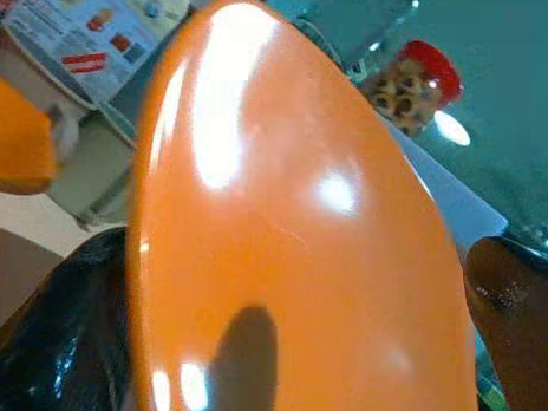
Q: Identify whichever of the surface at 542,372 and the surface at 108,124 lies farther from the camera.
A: The surface at 108,124.
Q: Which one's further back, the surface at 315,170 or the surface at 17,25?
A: The surface at 17,25.
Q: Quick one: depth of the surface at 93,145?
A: About 374 millimetres.
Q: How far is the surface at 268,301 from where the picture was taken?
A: About 117 millimetres.
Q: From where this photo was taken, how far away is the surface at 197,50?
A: About 99 millimetres.
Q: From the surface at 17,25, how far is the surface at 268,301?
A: About 349 millimetres.
